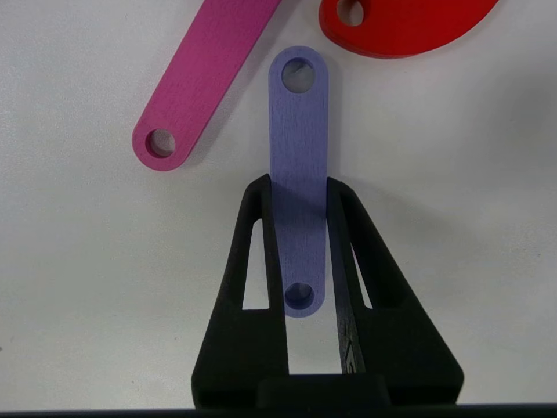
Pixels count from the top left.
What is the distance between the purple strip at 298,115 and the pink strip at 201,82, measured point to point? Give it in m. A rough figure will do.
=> 0.03 meters.
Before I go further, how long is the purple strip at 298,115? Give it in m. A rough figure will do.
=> 0.08 meters.
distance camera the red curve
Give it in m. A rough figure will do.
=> 0.09 meters.
